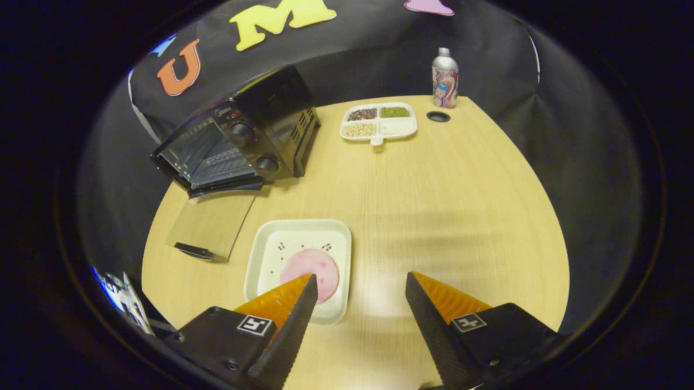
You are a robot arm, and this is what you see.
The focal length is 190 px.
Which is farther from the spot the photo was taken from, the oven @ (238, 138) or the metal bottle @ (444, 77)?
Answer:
the metal bottle
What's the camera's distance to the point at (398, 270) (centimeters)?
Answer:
about 19.7 cm
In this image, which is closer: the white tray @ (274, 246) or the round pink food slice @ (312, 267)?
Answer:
the round pink food slice
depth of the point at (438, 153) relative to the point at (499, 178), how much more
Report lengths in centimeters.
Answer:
about 6.4 cm
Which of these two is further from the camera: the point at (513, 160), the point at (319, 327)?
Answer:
the point at (513, 160)
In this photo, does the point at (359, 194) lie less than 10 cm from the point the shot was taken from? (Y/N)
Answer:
N
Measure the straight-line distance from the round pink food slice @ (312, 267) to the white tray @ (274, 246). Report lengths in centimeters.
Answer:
about 7.7 cm
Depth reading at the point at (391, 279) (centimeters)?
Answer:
about 19.2 cm
